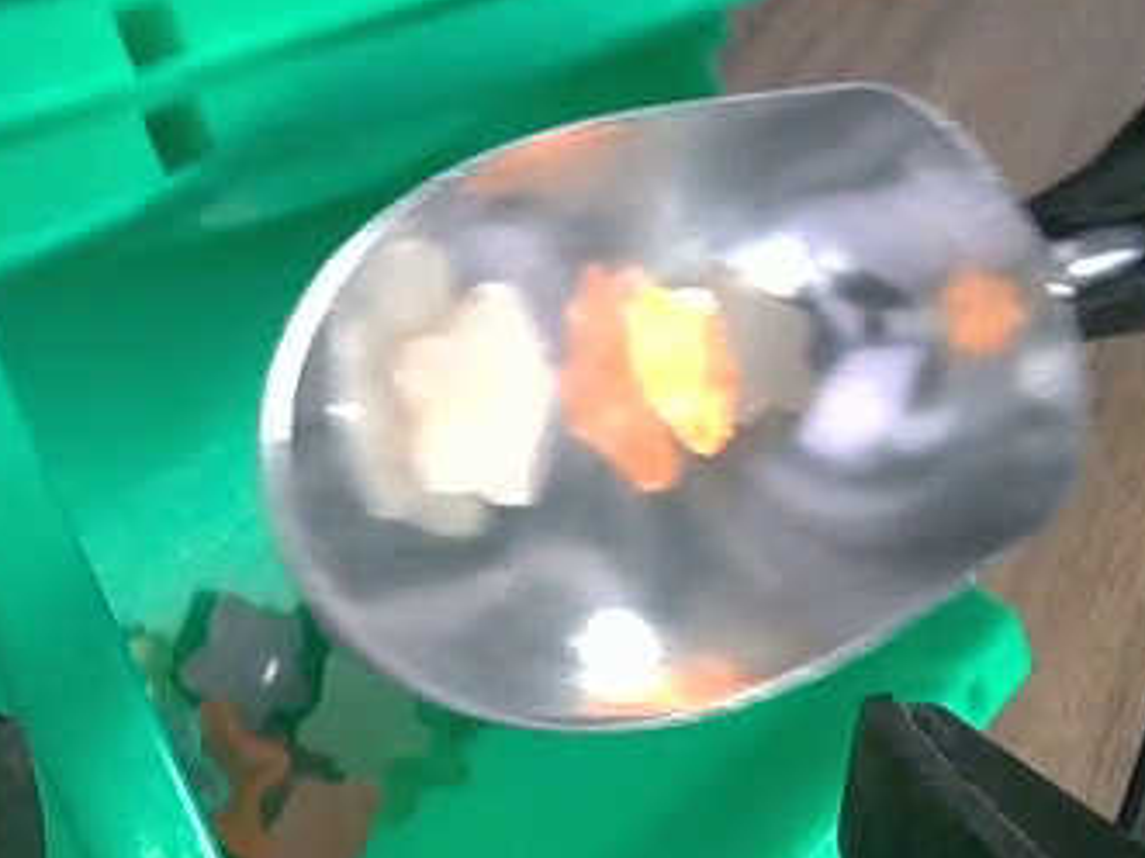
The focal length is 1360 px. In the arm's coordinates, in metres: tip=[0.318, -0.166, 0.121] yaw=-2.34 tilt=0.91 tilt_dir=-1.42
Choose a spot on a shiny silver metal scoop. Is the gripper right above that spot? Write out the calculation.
Shiny silver metal scoop: at (880, 285)
Going straight down, the gripper lands at: (218, 764)
Gap right in the picture ≈ 0.080 m
Gap up in the picture ≈ 0.052 m
Picture right, in the arm's axes = (cos(yaw), sin(yaw)) = (cos(-2.34), sin(-2.34)) = (-0.696, -0.718)
Picture up, in the arm's axes = (-sin(yaw), cos(yaw)) = (0.718, -0.696)
Move = gap right · picture right + gap up · picture up = 0.080 · (-0.696, -0.718) + 0.052 · (0.718, -0.696) = (-0.018, -0.094) m
Goal = tip + move = (0.318, -0.166) + (-0.018, -0.094) = (0.300, -0.260) m
Length of the move = √((-0.018)² + (-0.094)²) = 0.096 m
Lined up (within 0.02 m)? 0.096 ≥ 0.02, so no
